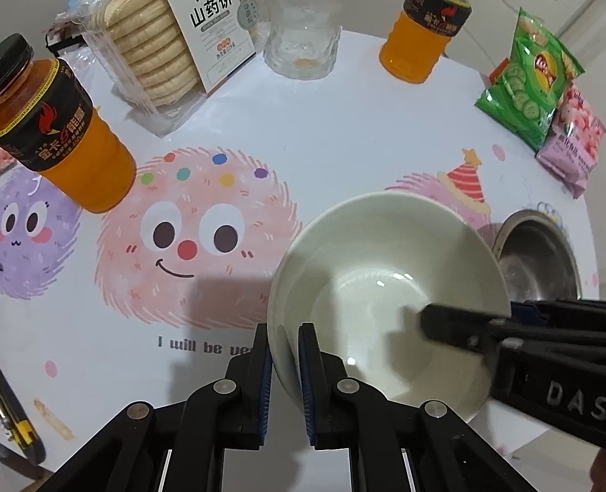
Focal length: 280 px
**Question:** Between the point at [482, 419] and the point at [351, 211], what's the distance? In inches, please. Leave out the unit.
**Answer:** 11

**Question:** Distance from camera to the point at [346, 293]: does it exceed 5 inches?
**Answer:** Yep.

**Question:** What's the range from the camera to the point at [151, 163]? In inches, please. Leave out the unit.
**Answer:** 9

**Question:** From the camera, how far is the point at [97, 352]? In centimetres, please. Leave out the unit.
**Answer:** 18

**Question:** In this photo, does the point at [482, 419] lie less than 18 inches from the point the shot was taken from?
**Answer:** Yep.

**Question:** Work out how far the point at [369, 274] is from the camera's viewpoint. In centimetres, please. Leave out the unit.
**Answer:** 16

